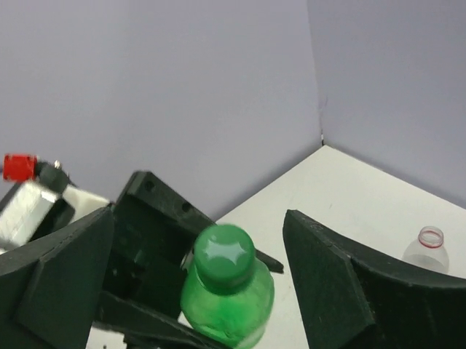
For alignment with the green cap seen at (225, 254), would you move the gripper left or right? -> right
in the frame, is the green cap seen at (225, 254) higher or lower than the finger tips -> lower
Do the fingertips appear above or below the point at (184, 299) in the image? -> above
